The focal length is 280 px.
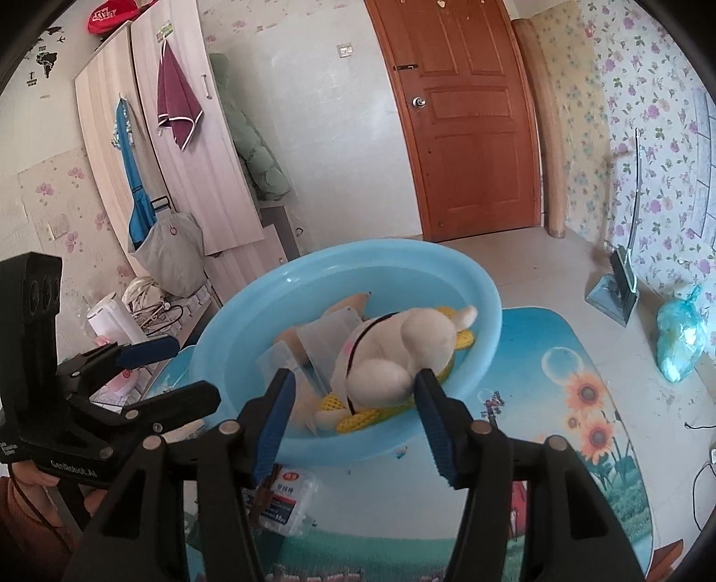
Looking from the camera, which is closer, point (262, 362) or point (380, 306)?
point (262, 362)

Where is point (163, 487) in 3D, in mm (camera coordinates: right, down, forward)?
(-52, 50, 48)

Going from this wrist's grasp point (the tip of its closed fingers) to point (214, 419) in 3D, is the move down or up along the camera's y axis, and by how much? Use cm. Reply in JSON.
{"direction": "down", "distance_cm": 3.6}

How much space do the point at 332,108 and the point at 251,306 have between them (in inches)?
56.03

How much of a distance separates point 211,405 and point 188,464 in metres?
0.064

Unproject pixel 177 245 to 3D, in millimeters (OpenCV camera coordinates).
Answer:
(-633, -204, 823)

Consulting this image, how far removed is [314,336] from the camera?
24.7 cm

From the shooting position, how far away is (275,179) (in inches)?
45.45

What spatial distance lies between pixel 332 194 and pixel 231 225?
2.612 ft

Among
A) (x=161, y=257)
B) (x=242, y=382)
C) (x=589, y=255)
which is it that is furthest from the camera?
(x=589, y=255)

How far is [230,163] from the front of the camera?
2.452 ft

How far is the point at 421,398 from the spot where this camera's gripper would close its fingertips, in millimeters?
36

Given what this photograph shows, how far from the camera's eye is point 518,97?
1.088m

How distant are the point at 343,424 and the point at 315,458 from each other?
0.118 ft

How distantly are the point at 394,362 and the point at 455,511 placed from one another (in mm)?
127

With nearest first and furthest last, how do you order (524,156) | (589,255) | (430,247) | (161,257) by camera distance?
1. (430,247)
2. (161,257)
3. (589,255)
4. (524,156)

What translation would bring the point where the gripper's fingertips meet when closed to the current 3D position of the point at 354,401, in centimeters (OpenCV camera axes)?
(-0.1, 1.3, 0.1)

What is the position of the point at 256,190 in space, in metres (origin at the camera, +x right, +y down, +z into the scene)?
(-0.467, -0.531, 1.174)

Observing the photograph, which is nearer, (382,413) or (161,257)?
(382,413)

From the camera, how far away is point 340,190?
1.512 meters

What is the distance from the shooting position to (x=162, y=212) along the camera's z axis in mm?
767

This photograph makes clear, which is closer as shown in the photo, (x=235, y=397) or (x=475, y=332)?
(x=475, y=332)

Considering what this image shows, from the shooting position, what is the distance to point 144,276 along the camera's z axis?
0.941m

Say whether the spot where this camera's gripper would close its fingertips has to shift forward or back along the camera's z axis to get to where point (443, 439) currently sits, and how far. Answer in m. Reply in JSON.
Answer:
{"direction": "back", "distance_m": 0.052}

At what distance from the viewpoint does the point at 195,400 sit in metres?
0.114

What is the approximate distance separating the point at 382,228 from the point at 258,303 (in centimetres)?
145.8

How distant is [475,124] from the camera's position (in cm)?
123.7
